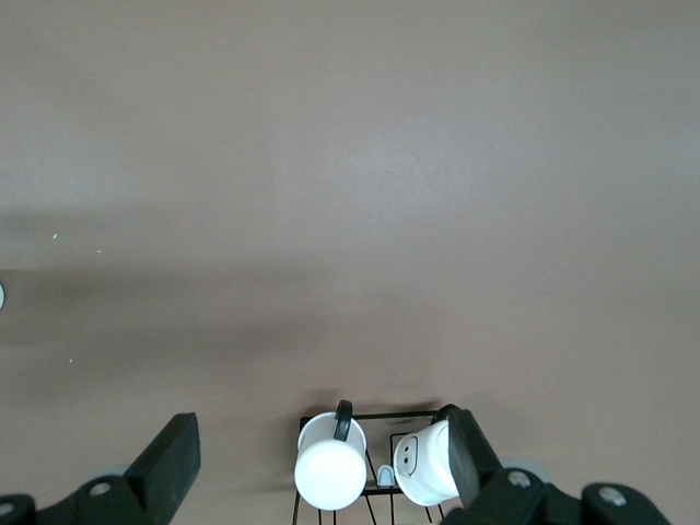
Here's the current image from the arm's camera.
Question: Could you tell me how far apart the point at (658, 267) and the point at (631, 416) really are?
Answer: 9.6 inches

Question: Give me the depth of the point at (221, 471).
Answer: 26.1 inches

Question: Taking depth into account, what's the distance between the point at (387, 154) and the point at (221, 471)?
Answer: 21.7 inches

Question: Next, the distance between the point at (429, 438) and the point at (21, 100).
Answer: 27.8 inches

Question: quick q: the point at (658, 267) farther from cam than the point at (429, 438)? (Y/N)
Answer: Y

